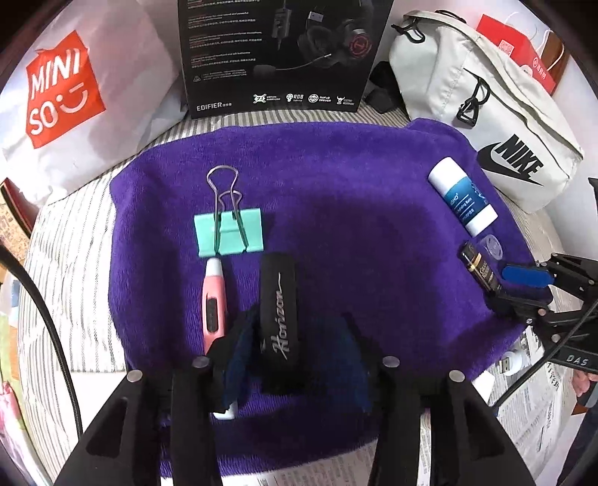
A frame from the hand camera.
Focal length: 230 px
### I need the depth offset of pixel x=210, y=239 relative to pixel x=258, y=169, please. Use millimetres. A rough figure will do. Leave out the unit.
-33

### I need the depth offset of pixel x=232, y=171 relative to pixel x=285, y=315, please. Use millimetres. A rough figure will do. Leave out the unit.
41

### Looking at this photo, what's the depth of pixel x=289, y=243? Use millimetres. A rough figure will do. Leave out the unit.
149

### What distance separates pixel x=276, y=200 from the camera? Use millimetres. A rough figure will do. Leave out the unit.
162

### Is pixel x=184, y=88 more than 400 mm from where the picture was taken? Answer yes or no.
no

